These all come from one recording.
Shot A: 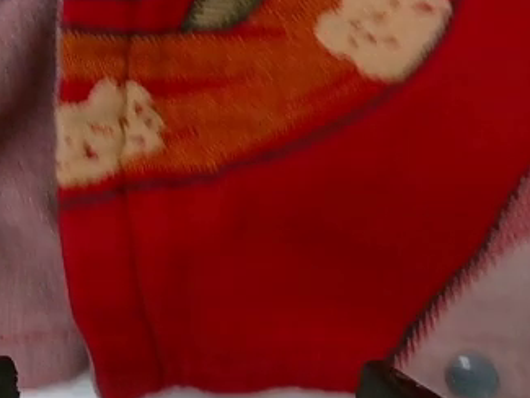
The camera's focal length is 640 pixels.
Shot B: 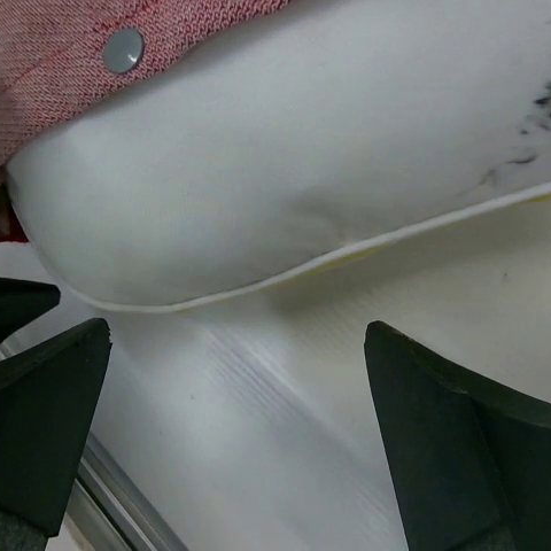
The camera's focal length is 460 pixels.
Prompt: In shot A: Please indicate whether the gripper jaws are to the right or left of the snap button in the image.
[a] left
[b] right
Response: a

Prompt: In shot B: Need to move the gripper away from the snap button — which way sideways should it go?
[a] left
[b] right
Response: b

